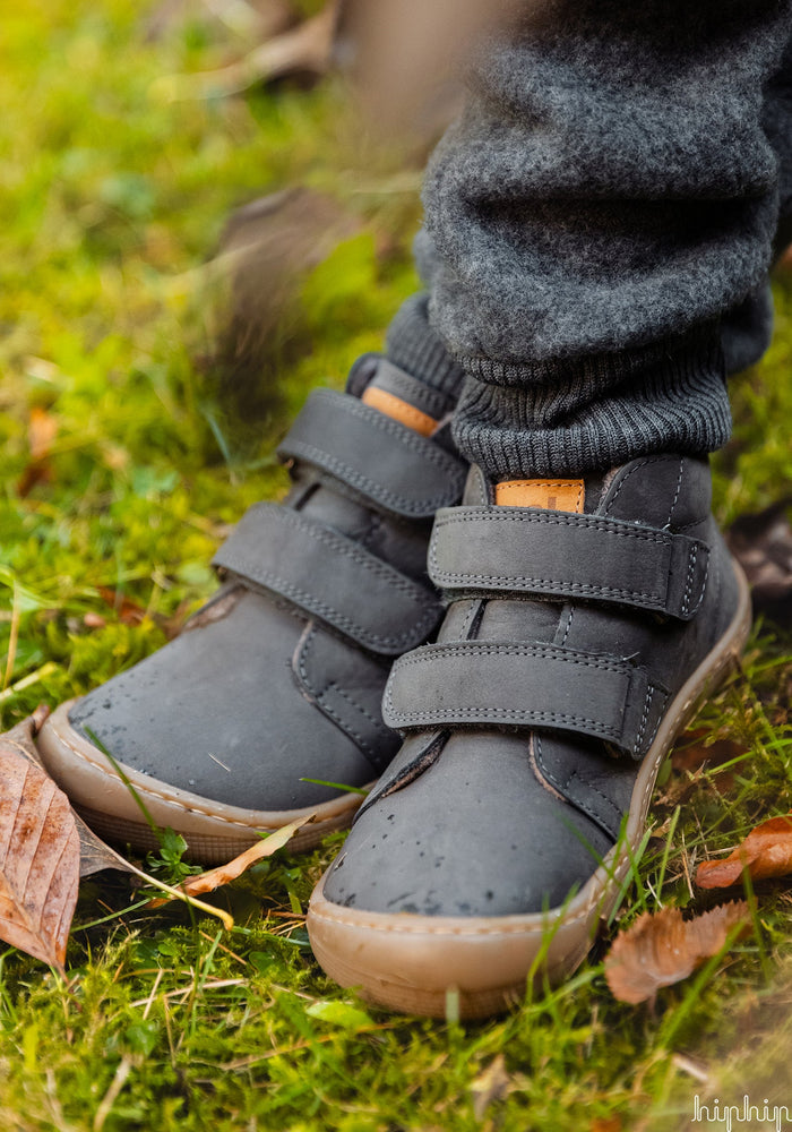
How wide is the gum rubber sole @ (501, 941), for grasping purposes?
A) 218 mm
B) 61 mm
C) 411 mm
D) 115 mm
B
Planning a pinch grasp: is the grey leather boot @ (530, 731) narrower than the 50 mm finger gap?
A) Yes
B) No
B
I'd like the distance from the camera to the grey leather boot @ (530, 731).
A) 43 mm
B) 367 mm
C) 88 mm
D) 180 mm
B
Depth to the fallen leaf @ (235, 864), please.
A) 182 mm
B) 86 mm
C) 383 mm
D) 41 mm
C
